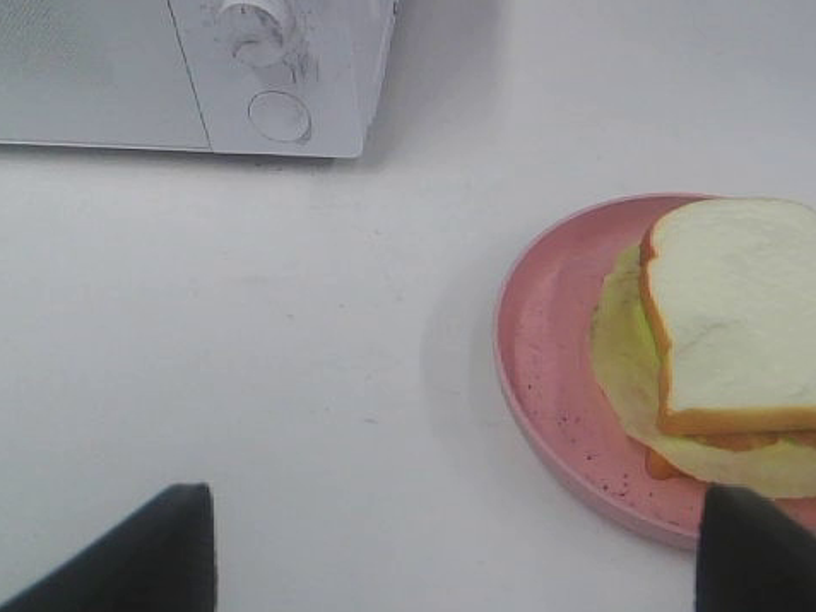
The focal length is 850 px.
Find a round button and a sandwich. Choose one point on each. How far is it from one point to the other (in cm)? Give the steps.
Round button: at (279, 115), depth ≈ 49.8 cm
Sandwich: at (746, 359), depth ≈ 37.5 cm
Offset in the image plane ≈ 26.8 cm
Depth offset = 49.8 - 37.5 = 12.3 cm
Distance = √(offset in the image plane² + depth offset²) = √(26.8² + 12.3²) = 29.5 cm
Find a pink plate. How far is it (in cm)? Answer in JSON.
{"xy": [560, 407], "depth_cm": 42.0}
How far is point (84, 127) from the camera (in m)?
0.52
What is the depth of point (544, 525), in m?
0.39
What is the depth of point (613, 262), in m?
0.47
